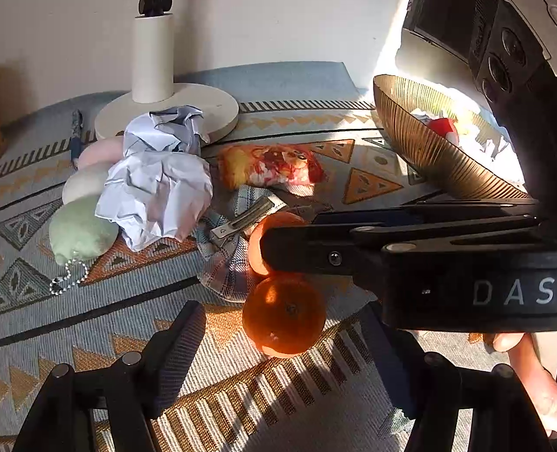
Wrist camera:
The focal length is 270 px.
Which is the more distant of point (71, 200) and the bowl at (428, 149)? The bowl at (428, 149), it's more distant.
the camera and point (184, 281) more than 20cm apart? No
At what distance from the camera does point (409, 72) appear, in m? The depth is 0.502m.
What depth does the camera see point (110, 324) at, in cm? 11.6cm.
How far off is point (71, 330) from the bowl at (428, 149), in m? The distance is about 0.300m.
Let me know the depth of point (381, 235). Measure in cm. The depth is 7.2cm.
